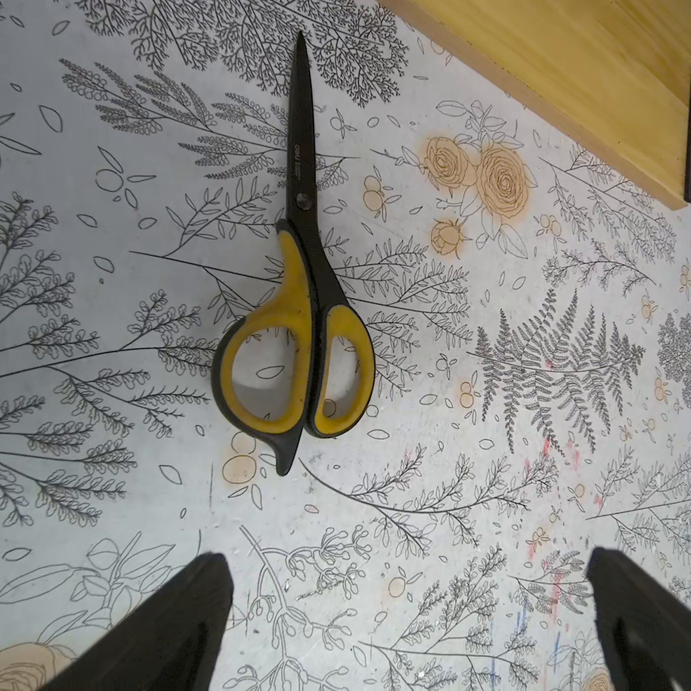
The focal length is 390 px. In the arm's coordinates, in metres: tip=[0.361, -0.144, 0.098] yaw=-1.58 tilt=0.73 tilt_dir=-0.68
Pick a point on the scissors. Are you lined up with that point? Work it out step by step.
Scissors: at (308, 308)
Spot straight below the gripper: (306, 485)
Error right in the image ≈ -0.004 m
Error up in the image ≈ 0.070 m
Image right, in the arm's axes = (cos(yaw), sin(yaw)) = (cos(-1.58), sin(-1.58)) = (-0.009, -1.000)
Image up, in the arm's axes = (-sin(yaw), cos(yaw)) = (1.000, -0.009)
Move = error right * image right + error up * image up = -0.004 * (-0.009, -1.000) + 0.070 * (1.000, -0.009) = (0.070, 0.003) m
Goal = tip + move = (0.361, -0.144) + (0.070, 0.003) = (0.431, -0.141) m
Distance to move = sqrt(0.070^2 + 0.003^2) = 0.070 m
Lined up (within 0.02 m)? 0.070 >= 0.02, so no
